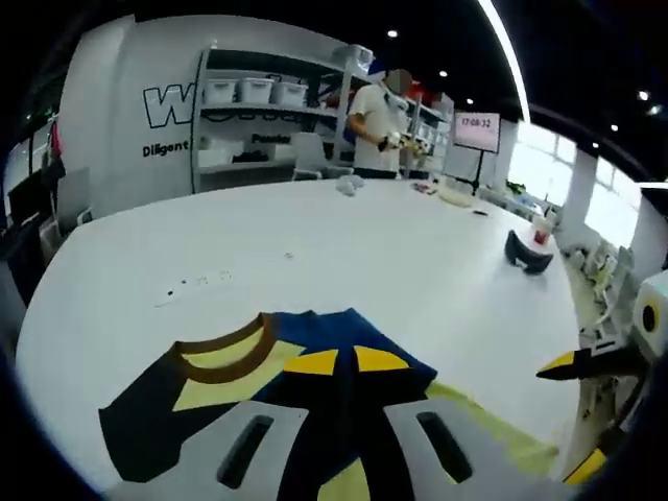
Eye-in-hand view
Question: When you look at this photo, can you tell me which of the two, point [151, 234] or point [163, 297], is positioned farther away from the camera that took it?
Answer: point [151, 234]

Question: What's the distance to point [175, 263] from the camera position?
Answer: 31.1 cm

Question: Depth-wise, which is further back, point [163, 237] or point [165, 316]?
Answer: point [163, 237]

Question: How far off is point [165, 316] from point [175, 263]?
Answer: 13.0 cm

